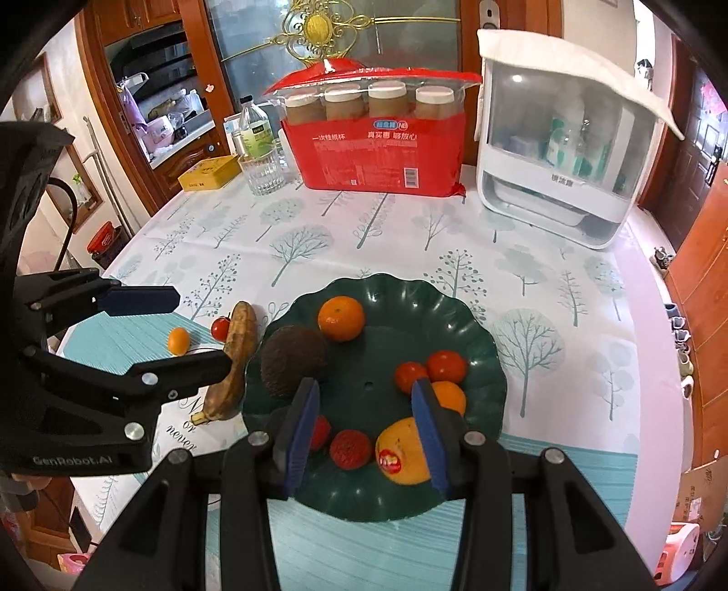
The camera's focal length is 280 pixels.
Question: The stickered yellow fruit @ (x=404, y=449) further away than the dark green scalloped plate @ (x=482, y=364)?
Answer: nope

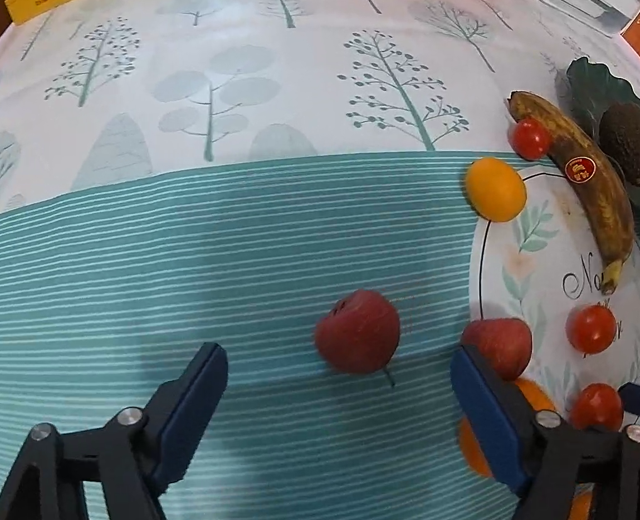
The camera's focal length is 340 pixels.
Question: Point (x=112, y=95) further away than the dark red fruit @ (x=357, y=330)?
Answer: yep

